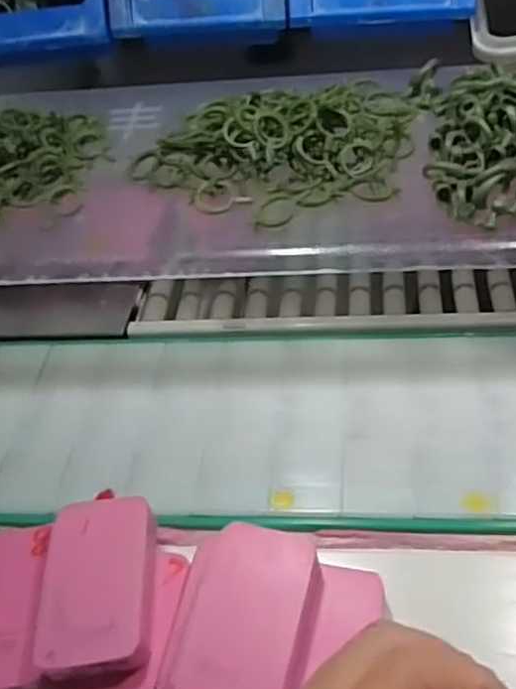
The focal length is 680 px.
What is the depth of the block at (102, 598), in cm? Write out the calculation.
Opposite edges: (101, 499), (90, 674)
True size ≈ 8.0 cm
Apparent size = √((101 − 90)² + (674 − 499)²) = 175 px
Depth = focal length × true size ÷ apparent size = 680 × 8.0 ÷ 175 = 31.1 cm
